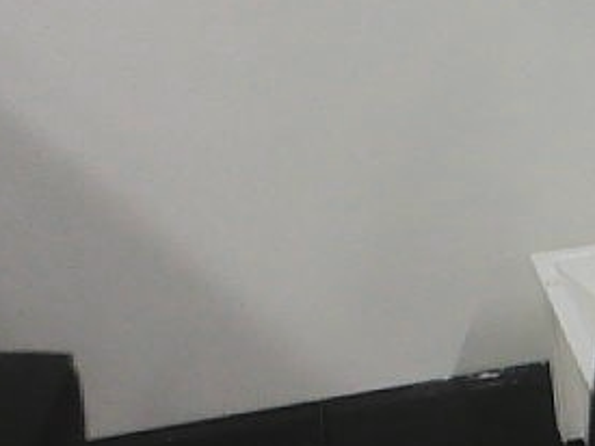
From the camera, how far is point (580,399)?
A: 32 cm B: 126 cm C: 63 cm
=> C: 63 cm
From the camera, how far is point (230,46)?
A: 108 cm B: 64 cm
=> B: 64 cm
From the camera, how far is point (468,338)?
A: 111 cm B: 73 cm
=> B: 73 cm
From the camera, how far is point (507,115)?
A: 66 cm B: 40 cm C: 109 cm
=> A: 66 cm
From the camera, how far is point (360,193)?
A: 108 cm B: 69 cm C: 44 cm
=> B: 69 cm
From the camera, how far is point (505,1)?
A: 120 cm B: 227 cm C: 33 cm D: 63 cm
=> D: 63 cm
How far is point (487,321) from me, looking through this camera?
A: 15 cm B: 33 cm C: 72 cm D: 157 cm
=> C: 72 cm
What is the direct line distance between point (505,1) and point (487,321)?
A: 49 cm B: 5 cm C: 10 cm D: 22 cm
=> D: 22 cm
